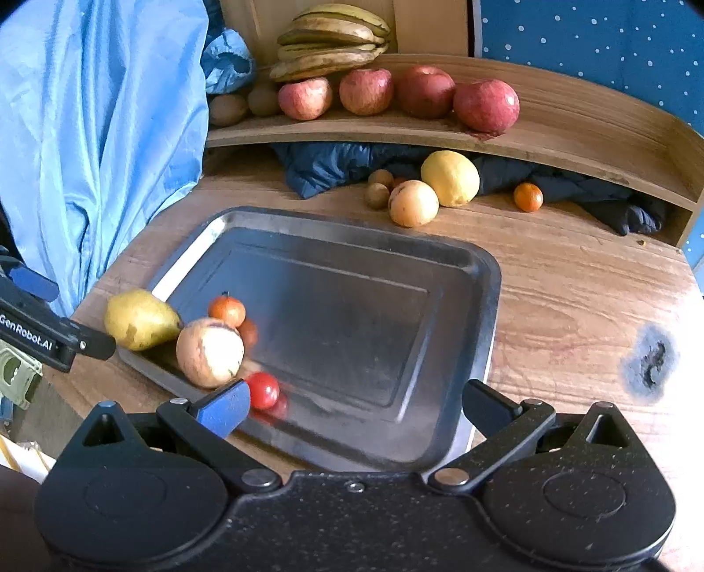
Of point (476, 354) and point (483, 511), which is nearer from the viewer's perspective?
point (483, 511)

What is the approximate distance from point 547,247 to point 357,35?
30.6 cm

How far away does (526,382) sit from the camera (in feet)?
0.646

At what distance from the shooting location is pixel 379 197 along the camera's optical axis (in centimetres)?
32.1

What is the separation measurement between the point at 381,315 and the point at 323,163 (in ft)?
0.665

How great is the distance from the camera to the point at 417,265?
27.4 centimetres

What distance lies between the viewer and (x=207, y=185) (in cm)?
42.6

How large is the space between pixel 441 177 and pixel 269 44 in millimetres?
335

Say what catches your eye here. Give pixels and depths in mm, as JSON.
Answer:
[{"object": "dark blue jacket", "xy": [334, 169], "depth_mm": 353}, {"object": "wood shelf", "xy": [572, 131], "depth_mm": 291}, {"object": "lone mandarin", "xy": [528, 197], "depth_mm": 295}]

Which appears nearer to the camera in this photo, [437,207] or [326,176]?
[437,207]

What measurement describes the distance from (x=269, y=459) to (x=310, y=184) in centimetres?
29.3

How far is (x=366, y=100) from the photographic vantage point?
316mm

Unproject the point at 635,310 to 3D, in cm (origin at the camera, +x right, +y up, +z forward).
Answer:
(24.6, -0.8, 21.2)

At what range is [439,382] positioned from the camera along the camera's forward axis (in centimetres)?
20.8

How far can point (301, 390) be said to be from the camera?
21.6cm

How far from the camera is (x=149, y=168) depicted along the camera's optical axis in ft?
1.100

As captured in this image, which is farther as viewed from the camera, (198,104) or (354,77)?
(198,104)

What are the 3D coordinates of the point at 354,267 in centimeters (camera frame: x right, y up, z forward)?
(-0.2, 3.0, 28.1)
